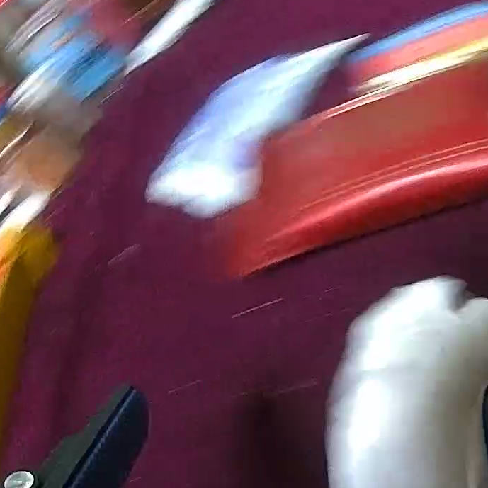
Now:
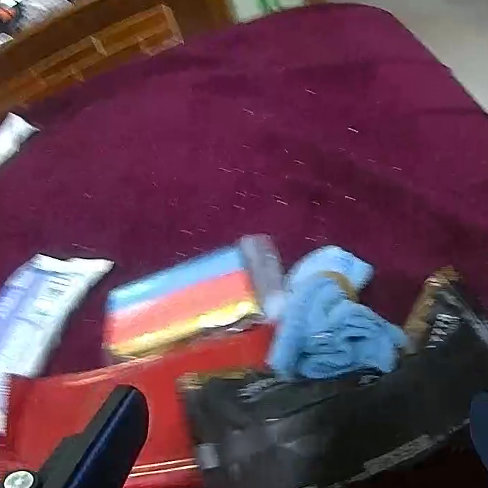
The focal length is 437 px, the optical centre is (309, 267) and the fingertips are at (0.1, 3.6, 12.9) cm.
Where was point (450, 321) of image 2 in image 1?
out of view
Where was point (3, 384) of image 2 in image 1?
[244, 143]
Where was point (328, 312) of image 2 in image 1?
out of view
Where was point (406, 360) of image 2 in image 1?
out of view
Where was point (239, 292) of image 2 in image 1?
out of view
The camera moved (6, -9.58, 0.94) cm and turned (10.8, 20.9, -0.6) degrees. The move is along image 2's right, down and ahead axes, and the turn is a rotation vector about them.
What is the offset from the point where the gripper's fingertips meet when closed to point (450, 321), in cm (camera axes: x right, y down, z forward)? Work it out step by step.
In image 1: out of view, so can't triangulate
Depth ~ 16.0 cm
Right of the camera ~ 5.4 cm
Down from the camera ~ 2.1 cm
From the fingertips = (right, down, depth) - fingertips = (5.4, 2.1, 16.0) - (0.1, 3.6, 12.9) = (5.3, -1.5, 3.1) cm
Would the fingertips close on that exact spot? no
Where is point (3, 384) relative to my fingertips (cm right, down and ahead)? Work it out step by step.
In image 1: (244, 143)
Lens distortion: too large to triangulate
Depth ~ 21.0 cm
Right of the camera ~ -18.5 cm
Down from the camera ~ 7.1 cm
From the fingertips = (right, down, depth) - fingertips = (-18.5, 7.1, 21.0) - (0.1, 3.6, 12.9) = (-18.6, 3.5, 8.1) cm
Would the fingertips close on that exact spot? no
